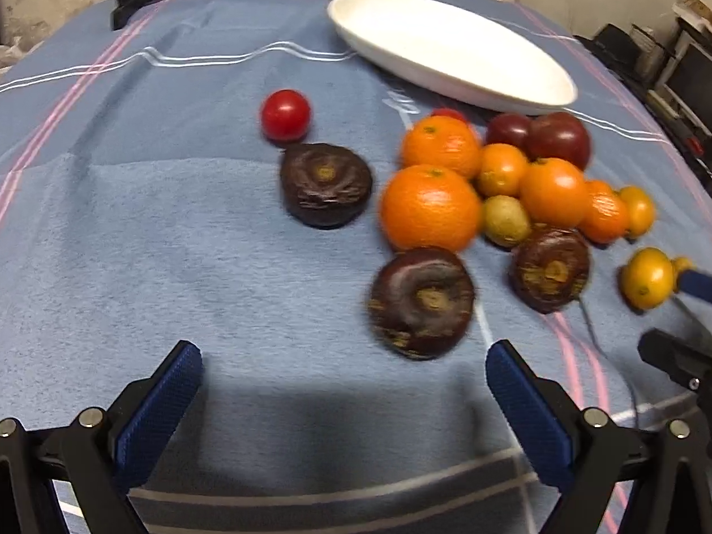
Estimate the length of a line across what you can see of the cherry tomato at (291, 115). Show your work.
Actual span: about 2.9 cm
Opposite edges: (260, 115), (311, 115)
Span in pixels = 311 - 260 = 51 px
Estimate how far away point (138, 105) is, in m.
0.200
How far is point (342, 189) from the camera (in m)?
0.155
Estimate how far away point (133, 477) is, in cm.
5.5
